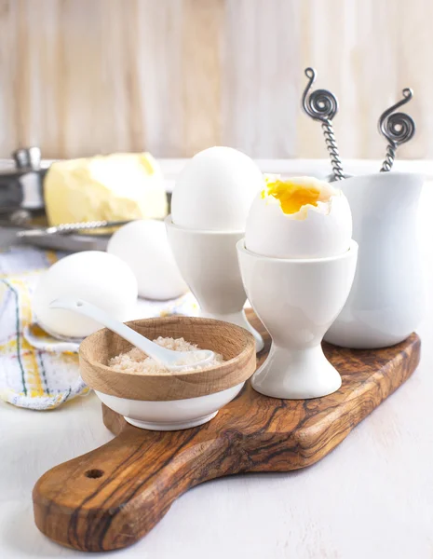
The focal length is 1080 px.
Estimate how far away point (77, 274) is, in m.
0.55
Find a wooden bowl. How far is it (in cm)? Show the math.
Location: (176, 381)
Endpoints: (81, 368), (254, 353)
Size in the image = √((254 − 81)² + (368 − 353)²) = 174 px
Real size ≈ 6.6 cm
Distance from the camera = focal length × real size / size in the image = 1080 × 6.6 / 174 = 41.0 cm
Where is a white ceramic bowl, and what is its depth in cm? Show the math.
Location: (170, 410)
Endpoints: (105, 404), (239, 391)
Size in the image = √((239 − 105)² + (404 − 391)²) = 135 px
Real size ≈ 5.1 cm
Distance from the camera = focal length × real size / size in the image = 1080 × 5.1 / 135 = 40.8 cm
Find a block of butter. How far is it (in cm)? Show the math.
Location: (104, 189)
Endpoints: (44, 193), (163, 185)
Size in the image = √((163 − 44)² + (193 − 185)²) = 119 px
Real size ≈ 8.4 cm
Distance from the camera = focal length × real size / size in the image = 1080 × 8.4 / 119 = 76.2 cm
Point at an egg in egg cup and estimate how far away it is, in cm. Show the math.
Location: (298, 281)
Endpoints: (294, 397), (302, 177)
Size in the image = √((302 − 294)² + (397 − 177)²) = 220 px
Real size ≈ 8.9 cm
Distance from the camera = focal length × real size / size in the image = 1080 × 8.9 / 220 = 43.7 cm
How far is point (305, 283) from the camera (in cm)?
42.9
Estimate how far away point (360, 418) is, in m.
0.46
